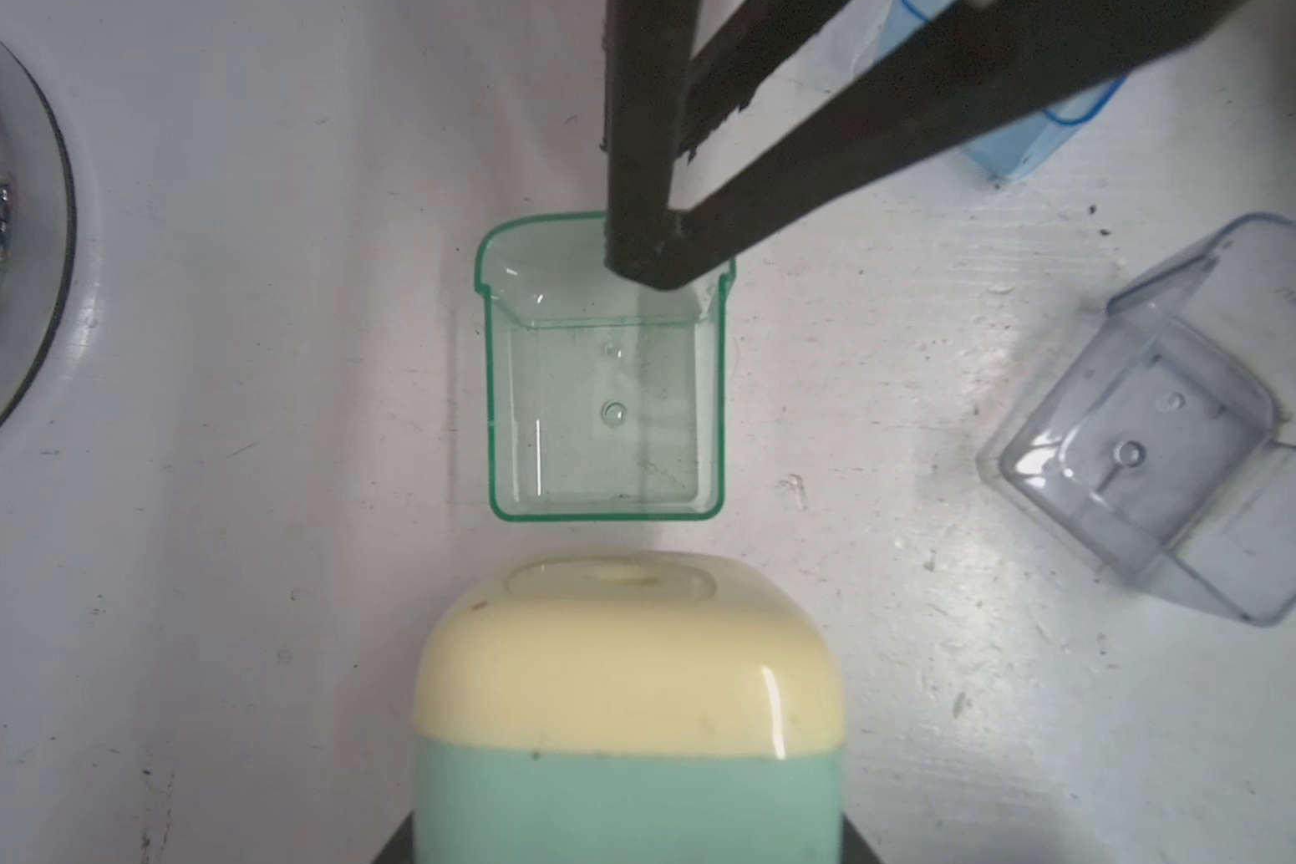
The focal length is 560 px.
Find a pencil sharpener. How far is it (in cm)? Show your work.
Location: (622, 747)
Edges: (416, 747), (841, 747)
Size in the image = 841 - 416 = 425 px
Real size: about 5.4 cm
Depth = focal length * real size / size in the image = 560 * 5.4 / 425 = 7.1 cm
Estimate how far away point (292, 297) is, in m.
0.165
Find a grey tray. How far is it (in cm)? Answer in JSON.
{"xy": [1168, 426], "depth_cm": 13.6}
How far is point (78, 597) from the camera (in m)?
0.168
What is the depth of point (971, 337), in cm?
14.2
